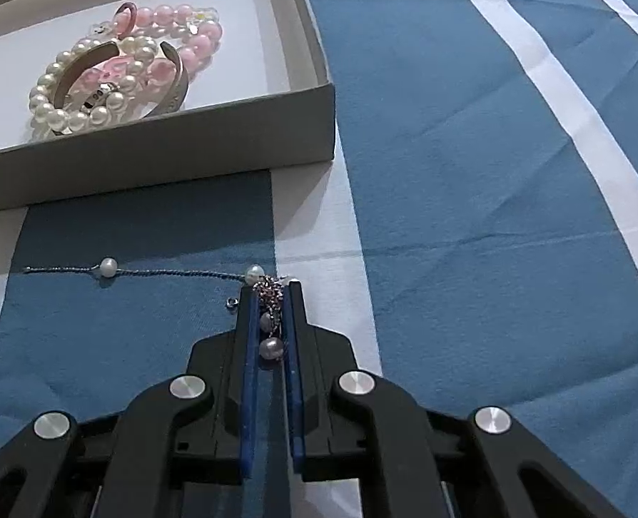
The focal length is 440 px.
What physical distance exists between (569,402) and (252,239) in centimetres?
11.5

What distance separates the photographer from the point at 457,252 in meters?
0.141

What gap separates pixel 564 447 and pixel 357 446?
0.251 feet

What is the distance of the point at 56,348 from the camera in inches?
4.88

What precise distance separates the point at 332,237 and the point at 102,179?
8.6cm

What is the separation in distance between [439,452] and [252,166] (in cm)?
11.6

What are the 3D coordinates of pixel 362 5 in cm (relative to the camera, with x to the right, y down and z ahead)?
(2.9, -14.5, 22.4)

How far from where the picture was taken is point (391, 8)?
0.727ft

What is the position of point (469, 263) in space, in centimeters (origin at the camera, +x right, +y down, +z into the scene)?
(4.9, 0.3, 13.8)

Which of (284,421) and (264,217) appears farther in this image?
(264,217)

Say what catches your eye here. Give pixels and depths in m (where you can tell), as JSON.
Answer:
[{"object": "small ring", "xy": [232, 302]}, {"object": "grey shallow box", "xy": [73, 178], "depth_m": 0.142}, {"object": "chain", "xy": [129, 272]}]

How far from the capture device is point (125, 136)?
13.0 cm

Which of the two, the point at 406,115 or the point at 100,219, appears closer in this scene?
the point at 100,219

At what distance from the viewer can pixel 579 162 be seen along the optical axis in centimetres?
15.9

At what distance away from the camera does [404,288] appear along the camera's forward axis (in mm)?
135

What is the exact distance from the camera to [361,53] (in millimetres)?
197

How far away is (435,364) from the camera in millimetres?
122
